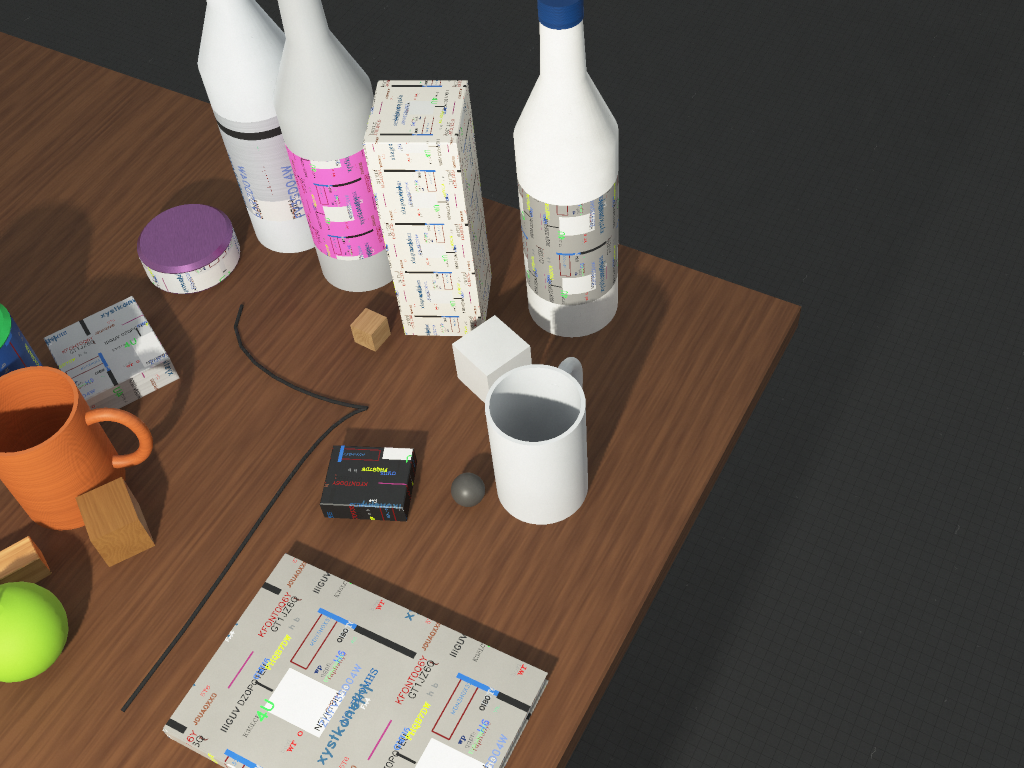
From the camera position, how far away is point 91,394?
92.0 cm

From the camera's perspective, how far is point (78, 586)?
0.846 metres

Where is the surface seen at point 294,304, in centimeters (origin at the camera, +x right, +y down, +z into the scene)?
(-18.9, -6.9, 100.1)

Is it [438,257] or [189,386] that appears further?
[189,386]

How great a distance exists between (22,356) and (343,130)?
0.984 feet

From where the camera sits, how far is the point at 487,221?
104.7cm

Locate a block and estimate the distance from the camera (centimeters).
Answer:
(370, 329), 94.9 centimeters

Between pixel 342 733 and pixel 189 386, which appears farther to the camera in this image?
pixel 189 386

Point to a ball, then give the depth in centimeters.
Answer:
(468, 489), 84.5 centimeters

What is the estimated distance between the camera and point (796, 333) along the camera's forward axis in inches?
79.70

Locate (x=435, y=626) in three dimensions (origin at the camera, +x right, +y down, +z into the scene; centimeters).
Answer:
(-5.3, 16.7, 79.1)

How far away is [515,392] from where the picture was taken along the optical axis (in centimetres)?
82.5

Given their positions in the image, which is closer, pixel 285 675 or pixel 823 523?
pixel 285 675

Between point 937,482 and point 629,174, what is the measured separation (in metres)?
0.867

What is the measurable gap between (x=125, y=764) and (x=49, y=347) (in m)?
0.364

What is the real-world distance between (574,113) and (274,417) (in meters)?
0.345

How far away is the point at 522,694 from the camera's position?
757 millimetres

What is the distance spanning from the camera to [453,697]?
759 millimetres

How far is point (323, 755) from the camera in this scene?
2.432ft
